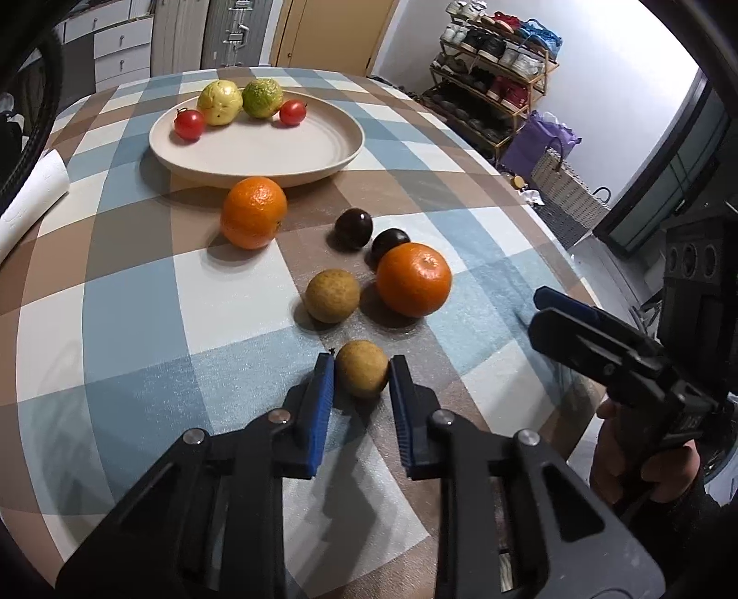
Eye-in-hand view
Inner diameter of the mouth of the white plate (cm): 17.8
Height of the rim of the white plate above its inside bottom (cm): 2.5
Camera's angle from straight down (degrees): 38
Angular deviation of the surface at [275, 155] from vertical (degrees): 89
